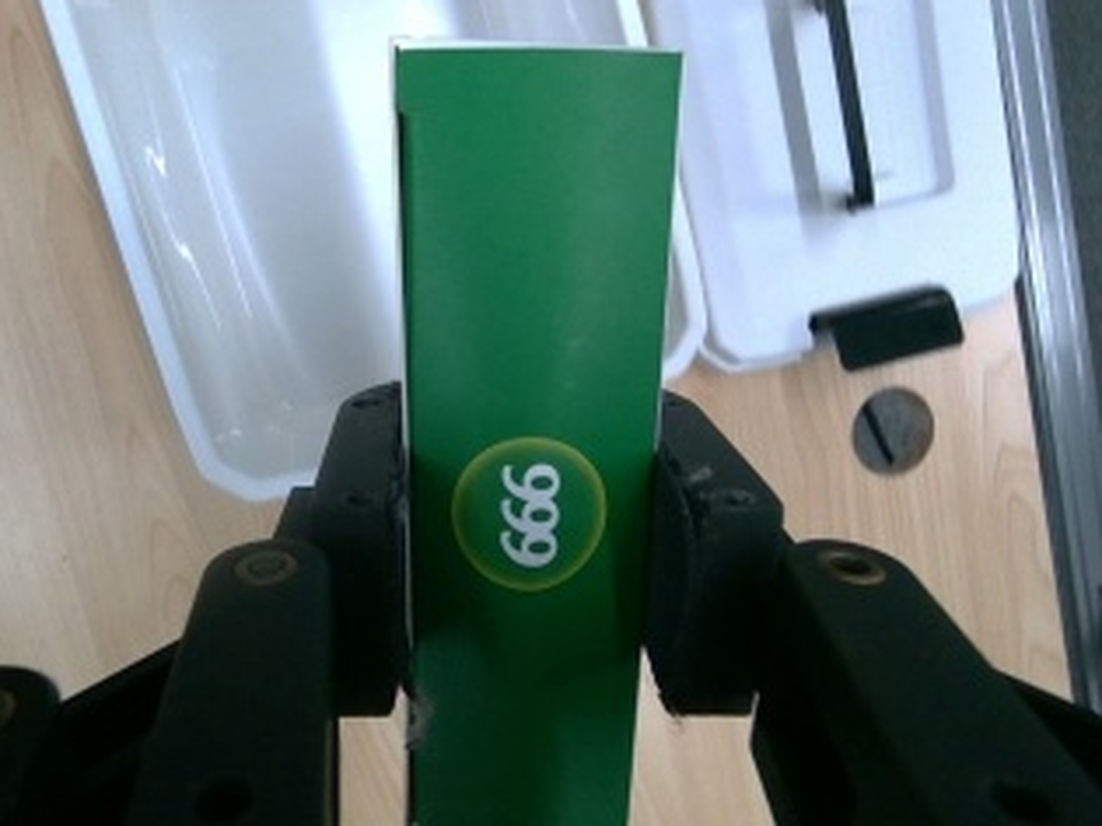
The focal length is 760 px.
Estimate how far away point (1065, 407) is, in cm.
43.9
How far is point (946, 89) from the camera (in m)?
0.367
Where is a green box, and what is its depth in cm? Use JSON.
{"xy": [537, 124], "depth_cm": 7.8}
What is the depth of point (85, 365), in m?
0.357
